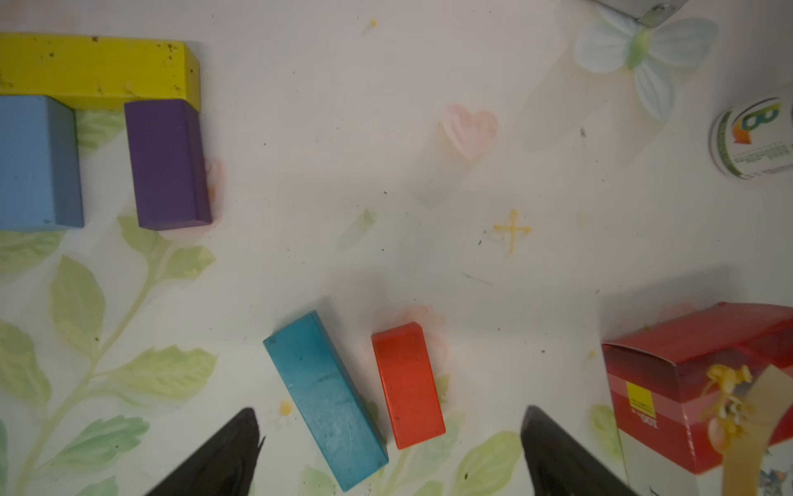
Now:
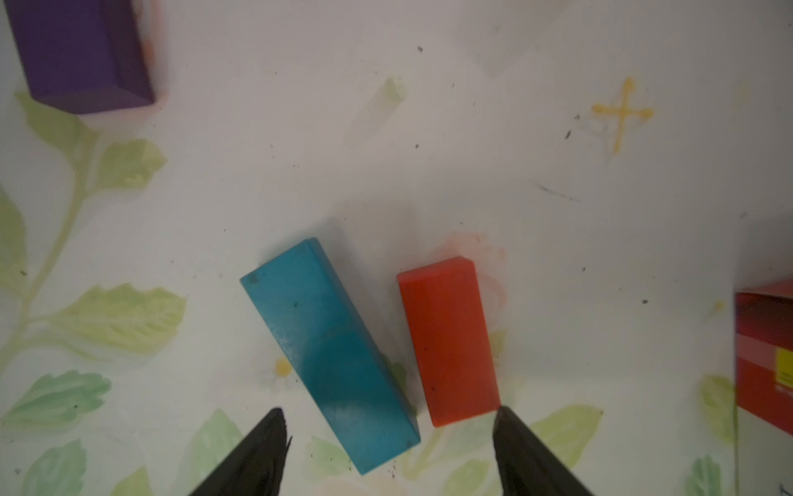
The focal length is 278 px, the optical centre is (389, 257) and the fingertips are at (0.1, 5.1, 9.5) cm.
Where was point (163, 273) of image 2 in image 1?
[202, 337]
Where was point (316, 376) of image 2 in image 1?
[312, 412]
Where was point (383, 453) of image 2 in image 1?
[360, 472]
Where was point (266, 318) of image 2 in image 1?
[279, 369]
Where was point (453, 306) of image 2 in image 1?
[409, 357]
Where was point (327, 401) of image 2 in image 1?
[319, 431]
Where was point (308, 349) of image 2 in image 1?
[308, 391]
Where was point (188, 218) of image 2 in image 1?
[226, 298]
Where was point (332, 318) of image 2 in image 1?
[326, 367]
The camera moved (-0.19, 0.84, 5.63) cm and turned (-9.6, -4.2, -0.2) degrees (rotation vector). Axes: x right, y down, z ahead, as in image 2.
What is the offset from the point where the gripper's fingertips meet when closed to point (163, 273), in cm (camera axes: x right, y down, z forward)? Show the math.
Same point in image 1: (202, 337)
Lens distortion: small
Corrected for the turn = (202, 337) rotated by (9.6, 4.2, 0.2) degrees = (235, 286)
Parallax in x = 235 − 163 = 72 px
Pixels from centre = 235 − 389 = -154 px
Depth = (focal length × move right − pixels from centre × move ahead) / parallax = (278 × (-0.19) − (-154) × 5.63) / 72 = (-52.82 − (-867.02)) / 72 = 814.2 / 72 = 11.3 cm
Right of the camera = (x − centre x) × depth / focal length = (163 − 389) × 11.3 / 278 = -9.2 cm
Down from the camera = (y − centre y) × depth / focal length = (273 − 257) × 11.3 / 278 = 0.7 cm
From the fingertips = (right, down, depth) − fingertips = (-9.2, 0.7, 11.3) − (0.1, 5.1, 9.5) = (-9.3, -4.4, 1.8) cm
Is that point where the fingertips would close? no
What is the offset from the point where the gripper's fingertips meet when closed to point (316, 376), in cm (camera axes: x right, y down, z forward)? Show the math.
Same point in image 1: (312, 412)
Lens distortion: small
Corrected for the turn = (312, 412) rotated by (9.6, 4.2, 0.2) degrees = (338, 354)
Parallax in x = 338 − 316 = 22 px
Pixels from centre = 338 − 389 = -51 px
Depth = (focal length × move right − pixels from centre × move ahead) / parallax = (278 × (-0.19) − (-51) × 5.63) / 22 = (-52.82 − (-287.13)) / 22 = 234.31 / 22 = 10.7 cm
Right of the camera ≈ -2.8 cm
Down from the camera ≈ 4.2 cm
From the fingertips = (right, down, depth) − fingertips = (-2.8, 4.2, 10.7) − (0.1, 5.1, 9.5) = (-2.9, -0.9, 1.2) cm
Is that point where the fingertips would close? maybe
